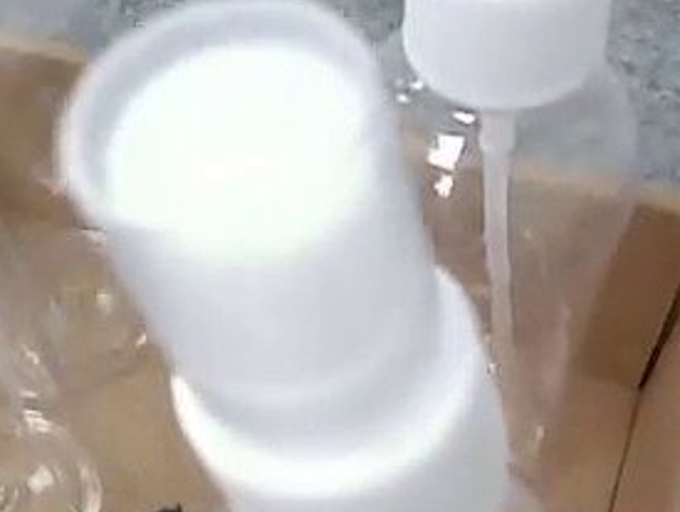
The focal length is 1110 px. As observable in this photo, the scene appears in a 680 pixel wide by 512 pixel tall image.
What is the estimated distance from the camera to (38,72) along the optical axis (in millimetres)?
181

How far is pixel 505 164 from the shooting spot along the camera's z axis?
14.3cm

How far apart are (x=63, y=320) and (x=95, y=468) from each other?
0.031m

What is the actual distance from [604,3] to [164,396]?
0.134m

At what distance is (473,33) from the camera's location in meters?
0.126

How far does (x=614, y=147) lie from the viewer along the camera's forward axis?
14.8 centimetres

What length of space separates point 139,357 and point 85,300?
1.7cm

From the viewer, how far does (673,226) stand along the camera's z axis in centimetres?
19.6

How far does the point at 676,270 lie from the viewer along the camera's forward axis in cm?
20.2

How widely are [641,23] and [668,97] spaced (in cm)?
2.7

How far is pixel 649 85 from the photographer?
0.936 ft

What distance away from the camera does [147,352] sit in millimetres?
234

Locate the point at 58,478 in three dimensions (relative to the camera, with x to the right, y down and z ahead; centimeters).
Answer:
(-5.5, 4.4, 21.6)

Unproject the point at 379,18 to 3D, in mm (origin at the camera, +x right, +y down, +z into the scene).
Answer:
(10, -62, 299)

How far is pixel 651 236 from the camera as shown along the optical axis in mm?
201

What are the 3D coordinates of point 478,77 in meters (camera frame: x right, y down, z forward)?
(0.016, -0.020, 0.131)
